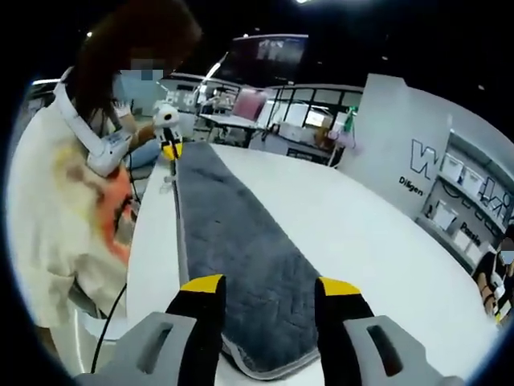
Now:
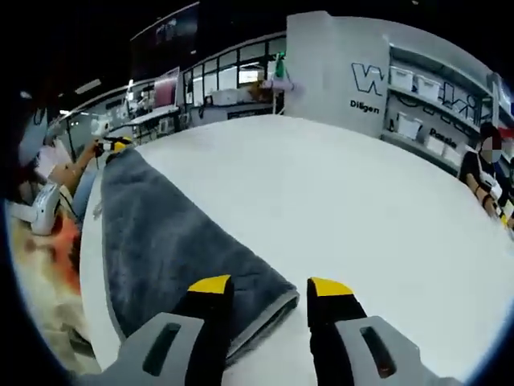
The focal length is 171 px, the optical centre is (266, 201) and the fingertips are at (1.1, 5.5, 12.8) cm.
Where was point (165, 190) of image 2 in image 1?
[252, 206]
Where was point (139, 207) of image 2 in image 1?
[225, 209]
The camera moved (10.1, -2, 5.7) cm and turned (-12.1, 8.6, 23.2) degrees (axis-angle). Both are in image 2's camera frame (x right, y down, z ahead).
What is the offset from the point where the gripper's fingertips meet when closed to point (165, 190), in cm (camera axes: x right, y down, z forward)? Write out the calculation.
Same point in image 1: (252, 206)
Lens distortion: too large to triangulate
Estimated depth ≈ 27.4 cm
Right of the camera ≈ -18.7 cm
Down from the camera ≈ -1.9 cm
From the fingertips = (right, down, depth) − fingertips = (-18.7, -1.9, 27.4) − (1.1, 5.5, 12.8) = (-19.8, -7.4, 14.6) cm
If I closed now, would that point be between the fingertips? no
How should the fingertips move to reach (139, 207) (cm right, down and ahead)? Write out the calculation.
Same point in image 1: (225, 209)
Lens distortion: too large to triangulate
Estimated depth ≈ 23.4 cm
Right of the camera ≈ -22.0 cm
Down from the camera ≈ 1.2 cm
From the fingertips = (right, down, depth) − fingertips = (-22.0, 1.2, 23.4) − (1.1, 5.5, 12.8) = (-23.1, -4.3, 10.6) cm
If I closed now, would that point be between the fingertips? no
